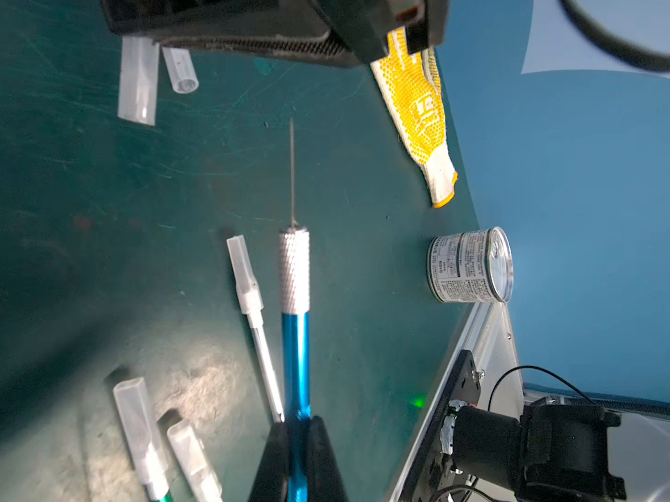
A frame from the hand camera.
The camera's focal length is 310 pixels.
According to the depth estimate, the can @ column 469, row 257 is 0.307 meters from the camera.
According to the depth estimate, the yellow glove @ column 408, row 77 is 0.305 meters from the camera.
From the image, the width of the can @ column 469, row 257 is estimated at 0.087 meters.
